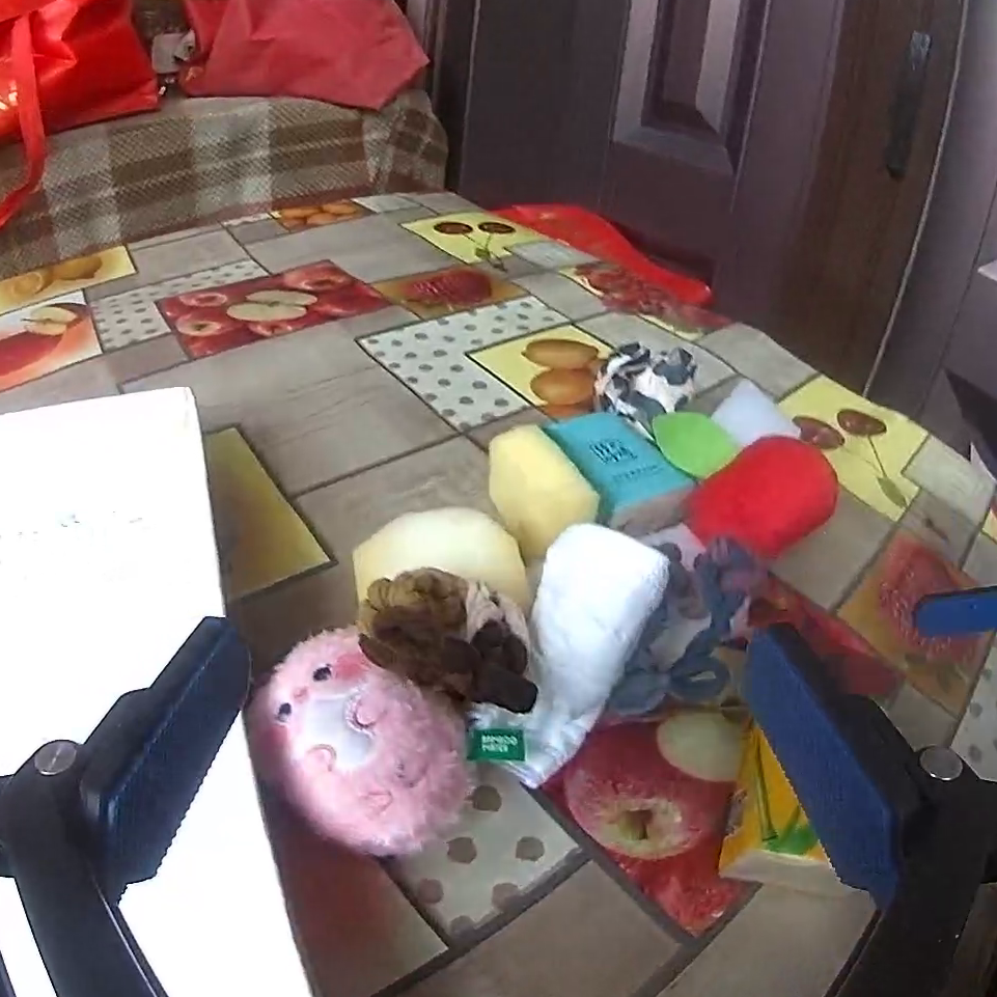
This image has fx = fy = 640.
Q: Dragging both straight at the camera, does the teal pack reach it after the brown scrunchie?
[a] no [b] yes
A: [b] yes
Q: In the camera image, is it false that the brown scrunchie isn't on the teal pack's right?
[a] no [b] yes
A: [a] no
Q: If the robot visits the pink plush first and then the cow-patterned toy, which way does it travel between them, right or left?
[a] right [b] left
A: [a] right
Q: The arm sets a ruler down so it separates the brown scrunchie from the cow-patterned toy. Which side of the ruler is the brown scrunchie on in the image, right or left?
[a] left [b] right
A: [a] left
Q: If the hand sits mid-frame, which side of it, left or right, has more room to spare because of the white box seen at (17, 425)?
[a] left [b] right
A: [b] right
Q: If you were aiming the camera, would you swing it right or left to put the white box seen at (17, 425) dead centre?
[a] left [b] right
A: [a] left
